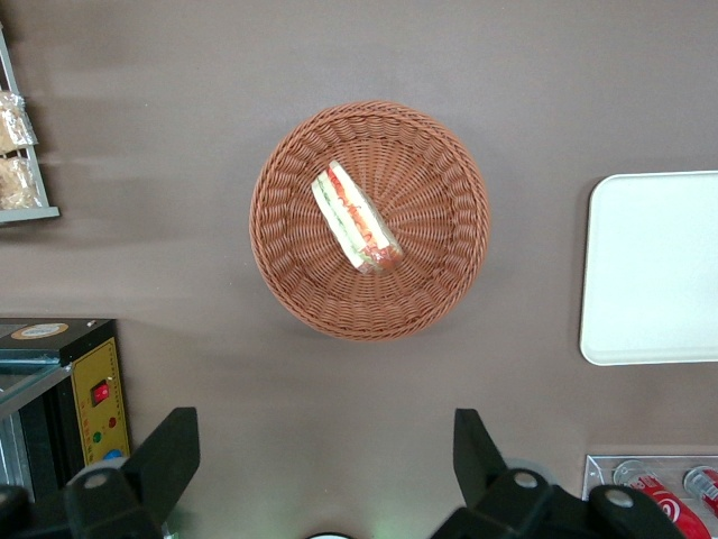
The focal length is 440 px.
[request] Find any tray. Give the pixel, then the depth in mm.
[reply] (656, 270), 593 mm
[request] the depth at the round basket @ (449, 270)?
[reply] 566 mm.
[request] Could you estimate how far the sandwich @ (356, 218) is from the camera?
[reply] 484 mm.
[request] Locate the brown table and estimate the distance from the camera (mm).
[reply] (560, 90), 546 mm
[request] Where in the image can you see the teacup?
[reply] Teacup not found.
